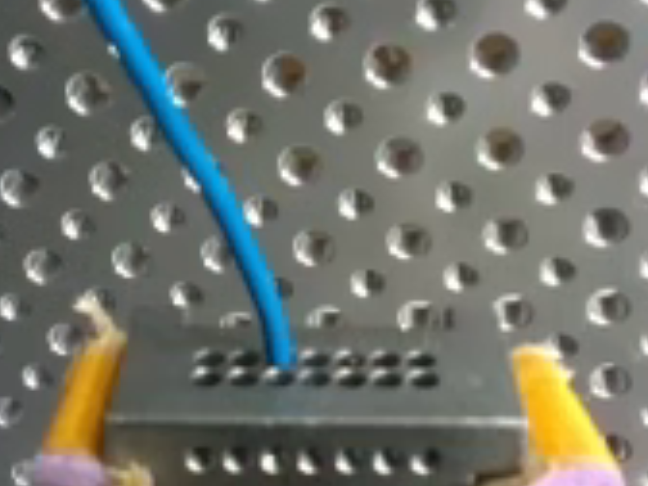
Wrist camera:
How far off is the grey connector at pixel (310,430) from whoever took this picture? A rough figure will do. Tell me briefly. About 127 millimetres.
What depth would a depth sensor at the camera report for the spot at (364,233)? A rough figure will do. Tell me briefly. Roughly 243 millimetres from the viewpoint.
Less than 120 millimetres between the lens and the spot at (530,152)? no
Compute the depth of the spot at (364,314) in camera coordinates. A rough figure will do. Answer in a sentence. The camera is 255 millimetres from the spot at (364,314).
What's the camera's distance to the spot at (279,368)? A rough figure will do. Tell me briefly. Looks like 132 millimetres.
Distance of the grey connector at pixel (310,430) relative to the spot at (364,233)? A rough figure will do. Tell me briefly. About 118 millimetres.
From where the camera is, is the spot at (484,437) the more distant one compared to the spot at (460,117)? no
